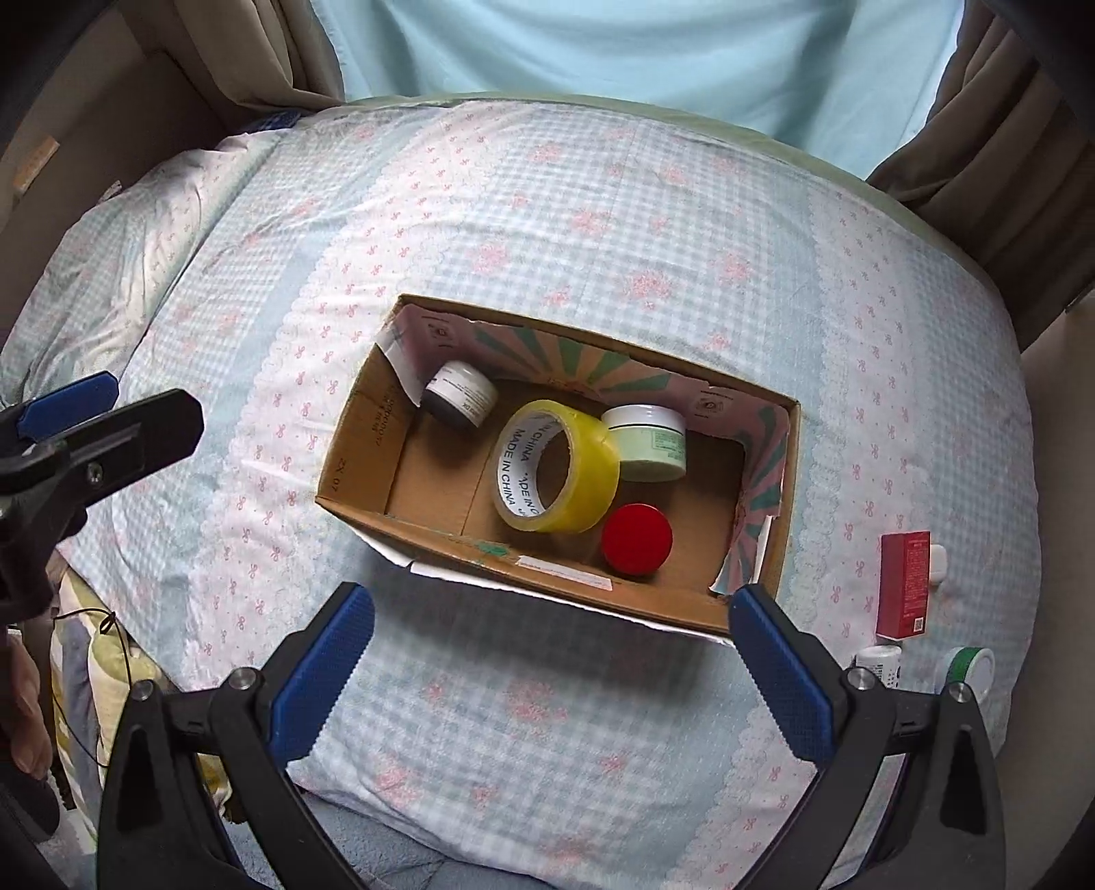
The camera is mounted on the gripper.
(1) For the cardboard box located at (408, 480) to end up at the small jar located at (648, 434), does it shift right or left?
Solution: Right.
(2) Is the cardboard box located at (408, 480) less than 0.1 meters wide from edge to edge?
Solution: No.
